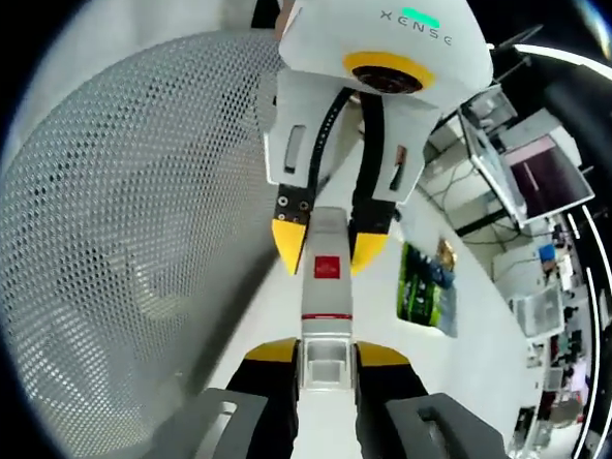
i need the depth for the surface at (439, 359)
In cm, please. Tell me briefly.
In this image, the depth of the surface at (439, 359) is roughly 24.0 cm.
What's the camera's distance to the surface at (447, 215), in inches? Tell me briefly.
The distance from the camera to the surface at (447, 215) is 70.9 in.
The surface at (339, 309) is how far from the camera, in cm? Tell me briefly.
The distance between the lens and the surface at (339, 309) is 10.6 cm.
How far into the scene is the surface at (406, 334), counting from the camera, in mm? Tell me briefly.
Seen from the camera, the surface at (406, 334) lies at a depth of 233 mm.
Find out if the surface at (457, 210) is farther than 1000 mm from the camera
Yes
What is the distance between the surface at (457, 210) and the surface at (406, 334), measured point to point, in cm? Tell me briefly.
The surface at (406, 334) lies at a distance from the surface at (457, 210) of about 232.8 cm.
